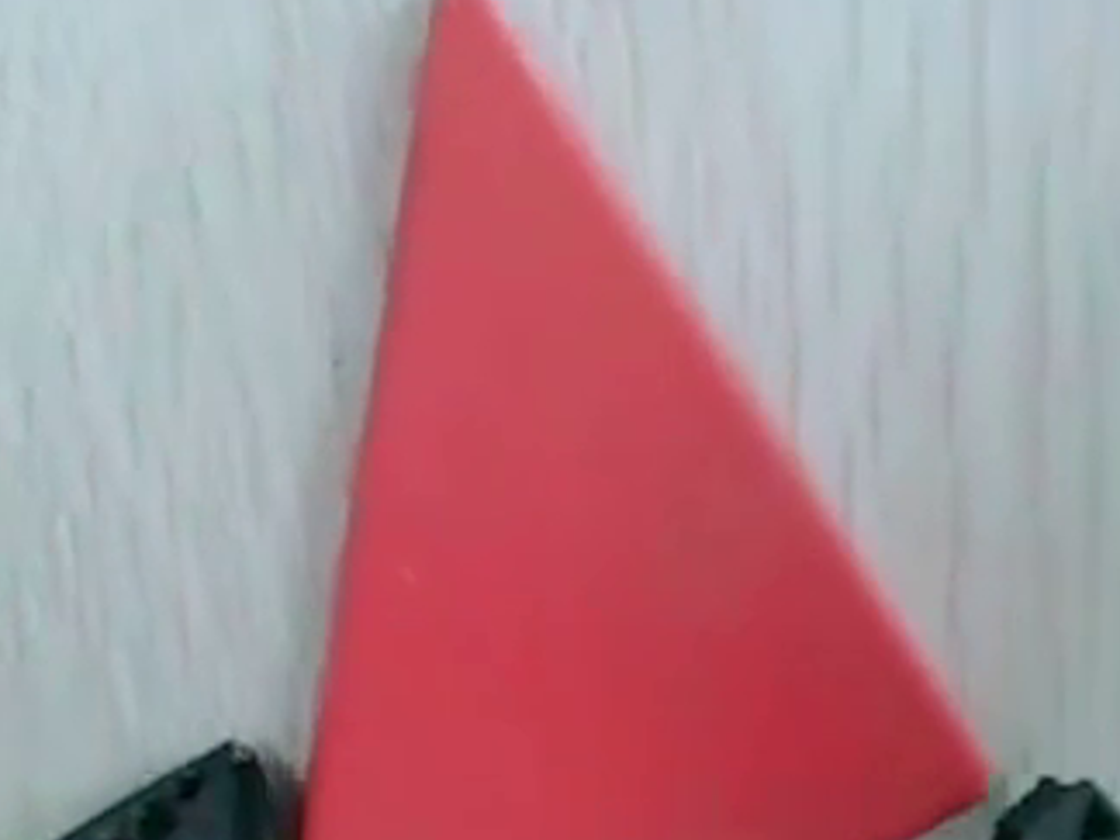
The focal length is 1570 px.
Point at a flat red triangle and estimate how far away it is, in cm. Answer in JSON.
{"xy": [606, 648], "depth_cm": 11.4}
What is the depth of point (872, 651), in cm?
11.6
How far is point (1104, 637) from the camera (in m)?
0.120
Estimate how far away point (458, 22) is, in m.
0.101
